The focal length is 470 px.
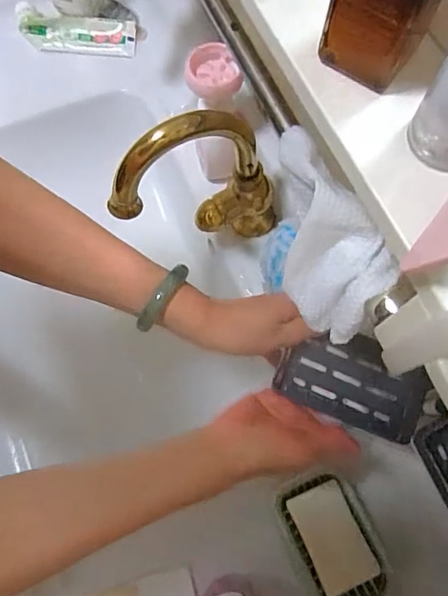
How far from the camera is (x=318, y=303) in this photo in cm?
34.2

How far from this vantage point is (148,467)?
0.373 metres

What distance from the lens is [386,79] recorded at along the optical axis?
25.3 centimetres

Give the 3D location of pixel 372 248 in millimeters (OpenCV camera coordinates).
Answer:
(97, -33, 308)

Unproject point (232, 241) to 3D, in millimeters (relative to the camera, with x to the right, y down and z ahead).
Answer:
(11, -75, 624)

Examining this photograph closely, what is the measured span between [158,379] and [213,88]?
13.68 inches

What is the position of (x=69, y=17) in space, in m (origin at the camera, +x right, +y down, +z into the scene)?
(-0.231, -0.420, 0.703)

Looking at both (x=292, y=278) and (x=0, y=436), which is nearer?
(x=292, y=278)

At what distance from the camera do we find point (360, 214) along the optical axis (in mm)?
295

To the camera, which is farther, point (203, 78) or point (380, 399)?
point (203, 78)

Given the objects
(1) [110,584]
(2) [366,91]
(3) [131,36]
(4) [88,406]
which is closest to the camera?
(2) [366,91]

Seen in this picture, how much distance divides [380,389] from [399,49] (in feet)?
0.963

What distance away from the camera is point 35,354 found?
1.934 feet

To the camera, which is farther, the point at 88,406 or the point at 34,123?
the point at 34,123

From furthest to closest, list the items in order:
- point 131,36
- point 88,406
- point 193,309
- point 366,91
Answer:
point 131,36 > point 88,406 > point 193,309 > point 366,91

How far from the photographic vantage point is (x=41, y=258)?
1.172 ft

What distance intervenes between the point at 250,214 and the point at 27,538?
1.325ft

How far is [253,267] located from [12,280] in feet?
1.023

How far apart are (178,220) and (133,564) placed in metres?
0.460

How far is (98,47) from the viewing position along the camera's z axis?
0.720 metres

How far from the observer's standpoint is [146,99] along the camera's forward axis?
27.70 inches

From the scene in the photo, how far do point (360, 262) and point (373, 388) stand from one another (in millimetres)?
169

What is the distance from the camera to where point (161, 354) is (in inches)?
23.90
